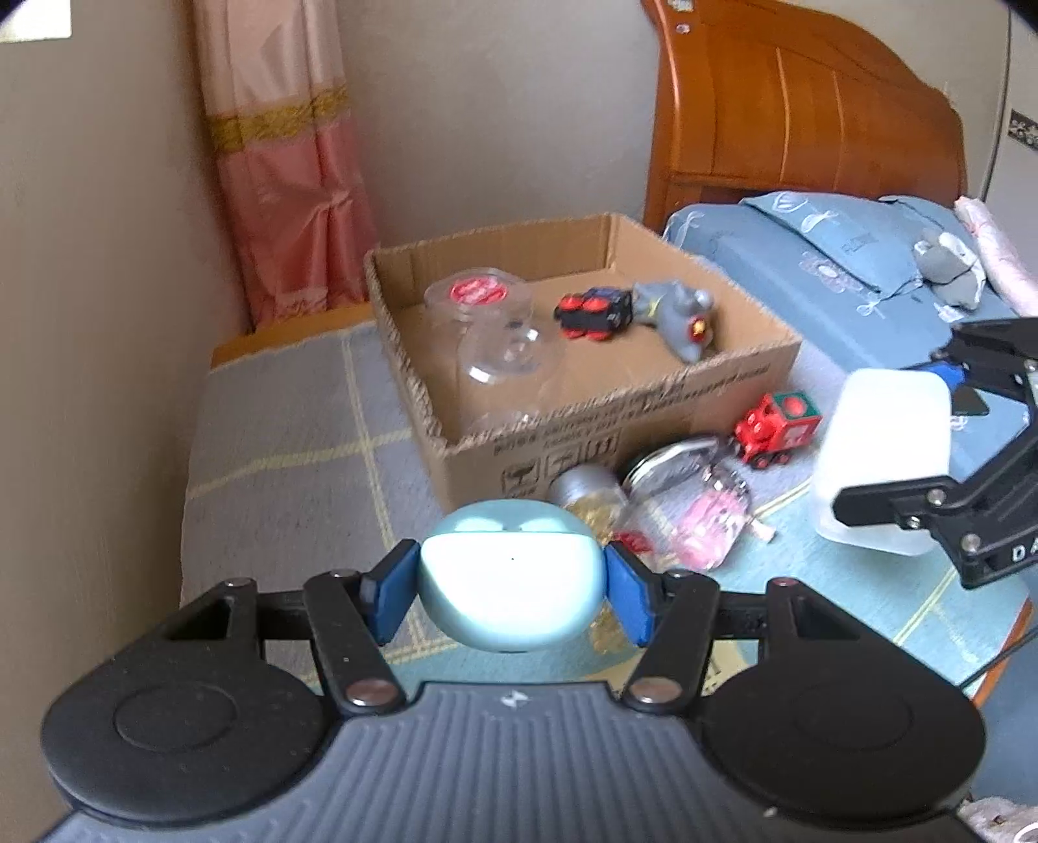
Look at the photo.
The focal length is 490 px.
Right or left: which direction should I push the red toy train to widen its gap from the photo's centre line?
Right.

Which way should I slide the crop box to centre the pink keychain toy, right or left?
Right.

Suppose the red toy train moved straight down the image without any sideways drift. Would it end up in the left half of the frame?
No.

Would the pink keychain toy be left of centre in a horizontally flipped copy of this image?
Yes.

